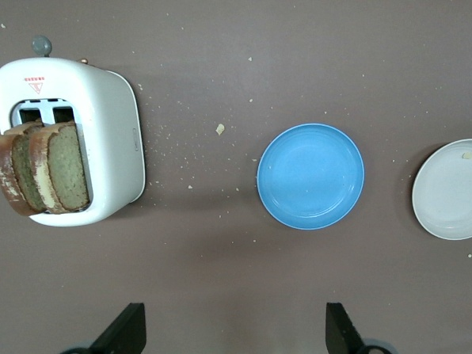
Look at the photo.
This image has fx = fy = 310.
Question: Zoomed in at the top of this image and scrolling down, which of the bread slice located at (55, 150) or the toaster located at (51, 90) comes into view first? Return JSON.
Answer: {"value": "the toaster"}

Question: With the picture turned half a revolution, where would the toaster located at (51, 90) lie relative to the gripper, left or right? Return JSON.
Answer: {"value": "right"}

